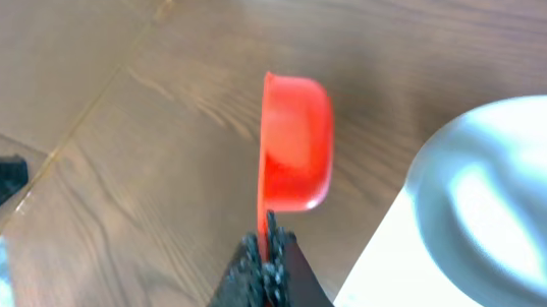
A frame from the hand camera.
### Distance from camera: which is greater, point (303, 60) or point (529, 23)?
Looks like point (303, 60).

### Estimate how far from the lens point (435, 143) is.
It's about 0.206 m away.

### Looking at this photo, is point (317, 75) or point (79, 65) farther from where the picture was taken?
It's point (79, 65).

